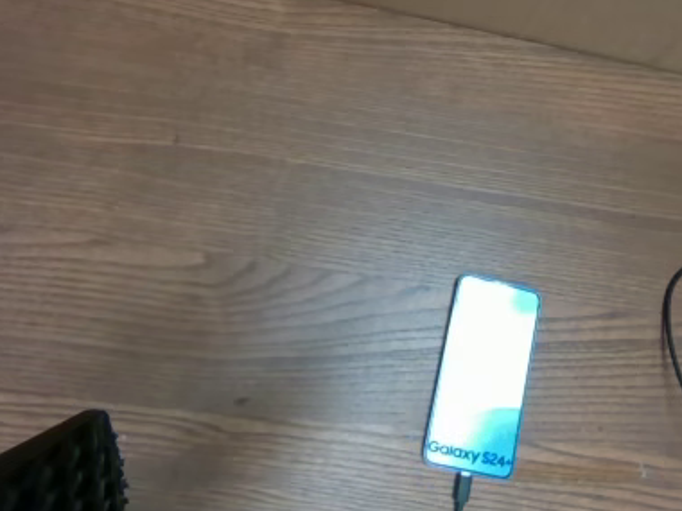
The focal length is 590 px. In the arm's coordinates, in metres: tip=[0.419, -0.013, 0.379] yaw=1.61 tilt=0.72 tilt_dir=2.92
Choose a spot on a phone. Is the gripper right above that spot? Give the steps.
Phone: at (487, 354)
Where the gripper would land: (296, 393)
Gap right in the image ~ 0.156 m
Gap up in the image ~ 0.033 m
Image right, in the arm's axes = (cos(yaw), sin(yaw)) = (cos(1.61), sin(1.61)) = (-0.039, 0.999)
Image up, in the arm's axes = (-sin(yaw), cos(yaw)) = (-0.999, -0.039)
Move = gap right * image right + gap up * image up = 0.156 * (-0.039, 0.999) + 0.033 * (-0.999, -0.039) = (-0.039, 0.155) m
Target = tip + move = (0.419, -0.013) + (-0.039, 0.155) = (0.380, 0.142) m
Length of the move = sqrt((-0.039)**2 + 0.155**2) = 0.160 m
Lined up (within 0.02 m)? 0.160 >= 0.02, so no
